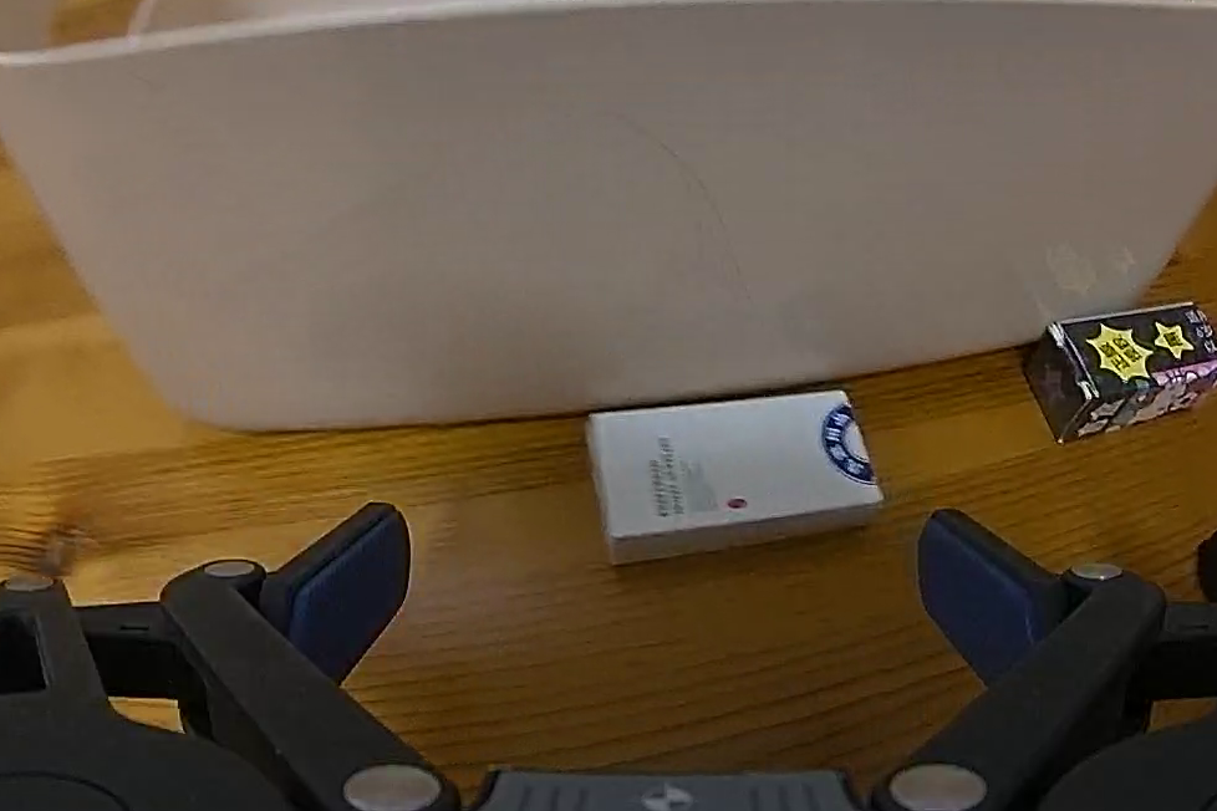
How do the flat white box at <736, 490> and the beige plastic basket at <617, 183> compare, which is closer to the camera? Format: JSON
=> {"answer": "beige plastic basket"}
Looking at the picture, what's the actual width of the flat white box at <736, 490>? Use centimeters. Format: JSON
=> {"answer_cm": 3.1}
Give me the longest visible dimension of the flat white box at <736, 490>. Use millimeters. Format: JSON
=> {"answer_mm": 60}
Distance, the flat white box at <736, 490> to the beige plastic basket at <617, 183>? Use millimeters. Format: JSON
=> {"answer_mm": 76}
